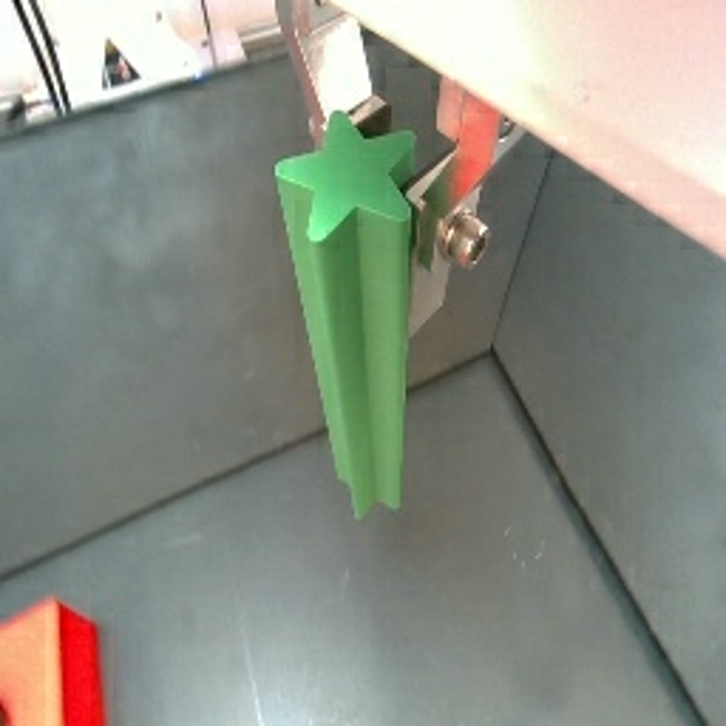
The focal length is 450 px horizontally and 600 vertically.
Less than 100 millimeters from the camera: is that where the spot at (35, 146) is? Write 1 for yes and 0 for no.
0
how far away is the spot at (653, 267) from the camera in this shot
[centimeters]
30.5 centimeters
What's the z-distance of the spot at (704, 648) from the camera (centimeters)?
26.7 centimeters
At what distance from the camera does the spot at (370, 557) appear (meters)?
0.323 meters
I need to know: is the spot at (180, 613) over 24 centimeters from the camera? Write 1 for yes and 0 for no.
1
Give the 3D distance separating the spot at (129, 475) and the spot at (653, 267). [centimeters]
39.3 centimeters
